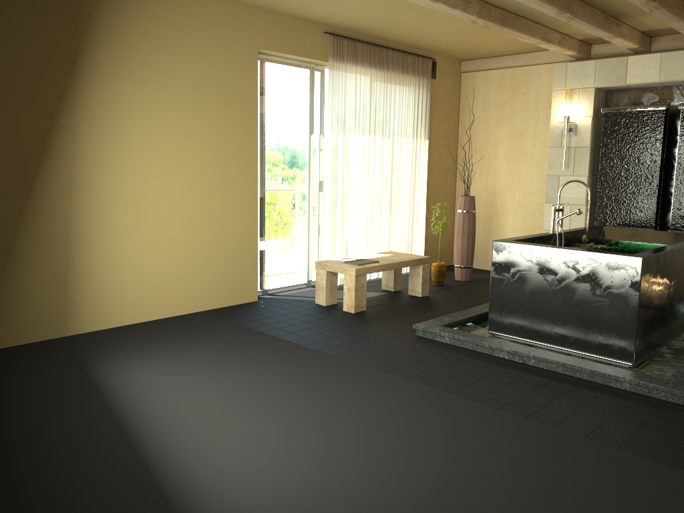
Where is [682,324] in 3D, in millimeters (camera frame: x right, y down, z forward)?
(2657, 599, 4615)

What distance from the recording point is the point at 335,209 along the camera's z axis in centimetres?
619

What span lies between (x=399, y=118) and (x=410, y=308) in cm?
244

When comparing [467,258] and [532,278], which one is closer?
[532,278]

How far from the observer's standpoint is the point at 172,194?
4.86 meters

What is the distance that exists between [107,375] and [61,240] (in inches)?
48.5

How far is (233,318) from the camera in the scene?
495 centimetres

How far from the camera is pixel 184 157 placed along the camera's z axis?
4.91 m

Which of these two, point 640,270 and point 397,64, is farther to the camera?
point 397,64

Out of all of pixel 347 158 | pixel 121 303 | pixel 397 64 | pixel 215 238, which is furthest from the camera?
pixel 397 64

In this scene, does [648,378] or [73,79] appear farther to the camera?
[73,79]

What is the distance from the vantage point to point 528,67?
7000 millimetres

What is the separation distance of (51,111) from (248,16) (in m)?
1.95

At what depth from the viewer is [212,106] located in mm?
5040

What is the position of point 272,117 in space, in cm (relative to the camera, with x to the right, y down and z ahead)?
(-67, -126, 573)

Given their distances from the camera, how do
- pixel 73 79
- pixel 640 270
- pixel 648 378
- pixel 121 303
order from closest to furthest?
pixel 648 378 < pixel 640 270 < pixel 73 79 < pixel 121 303

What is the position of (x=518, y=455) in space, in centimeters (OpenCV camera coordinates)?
(80, 94, 269)

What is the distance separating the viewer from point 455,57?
738 centimetres

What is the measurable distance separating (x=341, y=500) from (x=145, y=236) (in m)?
3.09

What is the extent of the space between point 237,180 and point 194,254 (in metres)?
0.78

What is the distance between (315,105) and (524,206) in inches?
113

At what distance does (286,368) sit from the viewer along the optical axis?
3.77 meters

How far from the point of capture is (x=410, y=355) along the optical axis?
4090mm
